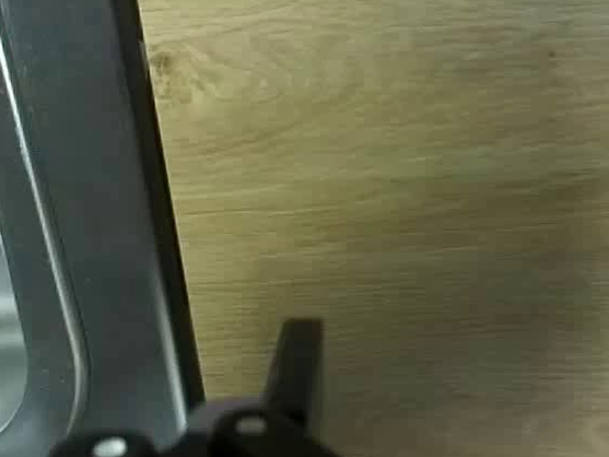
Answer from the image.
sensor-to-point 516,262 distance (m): 0.32
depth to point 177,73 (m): 0.32
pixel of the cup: not in view
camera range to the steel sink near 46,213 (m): 0.35
